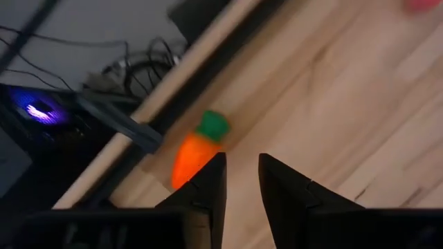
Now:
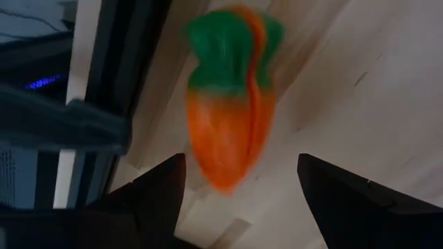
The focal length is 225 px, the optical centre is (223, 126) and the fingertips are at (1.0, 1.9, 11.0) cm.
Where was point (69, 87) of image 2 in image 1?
[136, 117]
